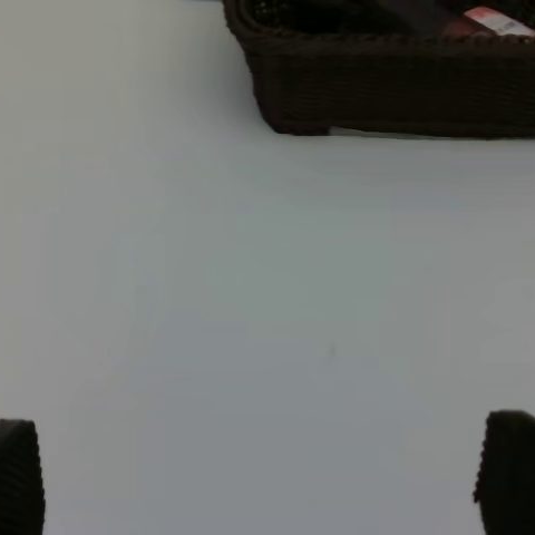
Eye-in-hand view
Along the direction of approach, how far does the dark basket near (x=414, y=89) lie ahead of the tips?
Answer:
38.6 cm.
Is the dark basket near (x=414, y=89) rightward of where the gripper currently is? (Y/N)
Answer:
Y.
